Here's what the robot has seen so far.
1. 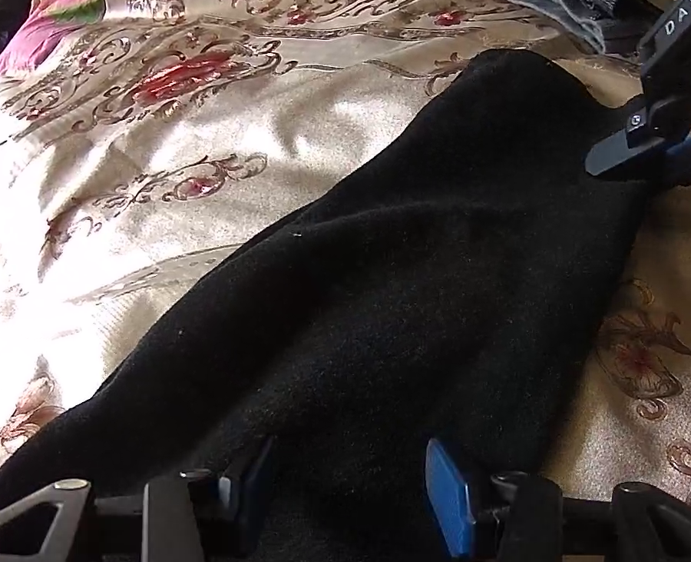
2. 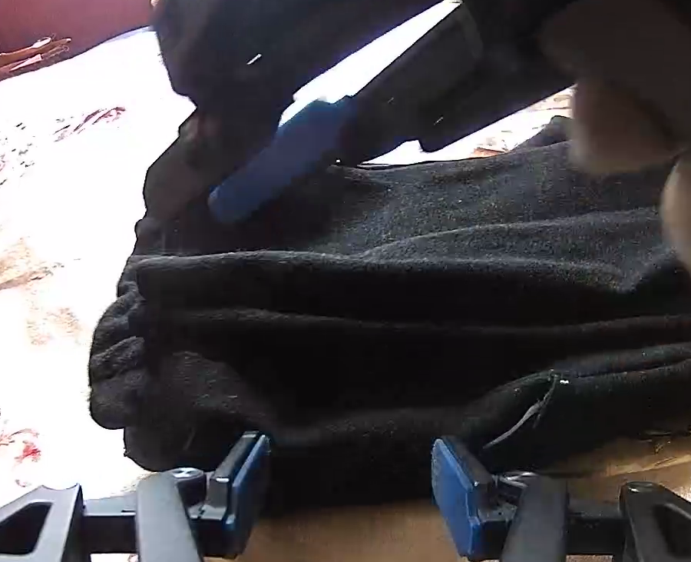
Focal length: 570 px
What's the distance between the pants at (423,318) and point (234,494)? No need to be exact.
My estimate is 4 inches.
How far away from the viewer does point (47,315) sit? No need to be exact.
Point (47,315) sits about 11 inches away.
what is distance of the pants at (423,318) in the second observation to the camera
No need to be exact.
Close to 7 inches.
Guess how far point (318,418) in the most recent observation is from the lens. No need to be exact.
6 inches, roughly.
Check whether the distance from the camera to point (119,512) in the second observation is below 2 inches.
no
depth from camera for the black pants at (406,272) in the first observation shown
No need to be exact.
It's about 8 inches away.
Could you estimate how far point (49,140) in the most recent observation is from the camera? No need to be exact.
That's 21 inches.
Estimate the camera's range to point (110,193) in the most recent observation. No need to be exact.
15 inches from the camera.
